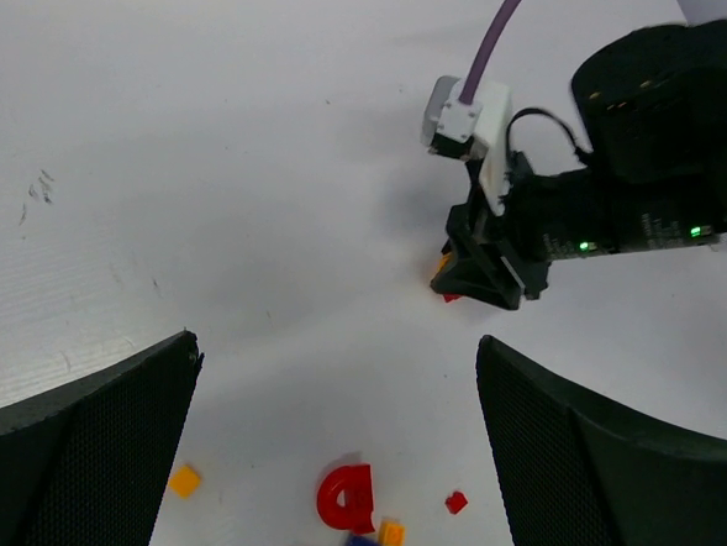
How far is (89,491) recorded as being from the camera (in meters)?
0.087

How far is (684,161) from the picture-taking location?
0.234 metres

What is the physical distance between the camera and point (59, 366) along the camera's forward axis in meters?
0.318

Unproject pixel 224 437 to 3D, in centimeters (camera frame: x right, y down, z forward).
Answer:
(-10.1, 12.0, 34.5)

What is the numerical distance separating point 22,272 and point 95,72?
16.7 cm

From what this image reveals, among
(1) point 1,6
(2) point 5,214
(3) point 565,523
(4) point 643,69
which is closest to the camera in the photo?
(3) point 565,523

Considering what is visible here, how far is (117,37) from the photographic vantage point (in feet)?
1.279

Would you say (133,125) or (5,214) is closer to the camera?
(5,214)

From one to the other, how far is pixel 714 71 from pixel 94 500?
0.262 meters

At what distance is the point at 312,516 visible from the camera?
0.354m

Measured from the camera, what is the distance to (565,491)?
0.088 metres

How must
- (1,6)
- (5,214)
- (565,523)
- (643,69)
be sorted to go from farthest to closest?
1. (1,6)
2. (5,214)
3. (643,69)
4. (565,523)

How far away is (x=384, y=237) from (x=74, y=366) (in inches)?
10.30

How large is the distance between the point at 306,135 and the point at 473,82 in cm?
19.5

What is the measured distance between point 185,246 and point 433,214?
226 mm

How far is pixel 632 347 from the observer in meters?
0.515

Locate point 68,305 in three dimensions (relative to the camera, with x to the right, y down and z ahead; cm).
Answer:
(-20.5, 2.3, 32.9)

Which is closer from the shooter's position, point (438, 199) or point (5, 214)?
point (5, 214)

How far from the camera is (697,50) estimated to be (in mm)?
212

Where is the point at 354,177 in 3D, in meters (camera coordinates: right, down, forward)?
(-0.008, -0.086, 0.439)

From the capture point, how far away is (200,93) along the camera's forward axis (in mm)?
404

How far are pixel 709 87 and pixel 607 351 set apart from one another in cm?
34.9

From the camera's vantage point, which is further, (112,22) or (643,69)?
(112,22)
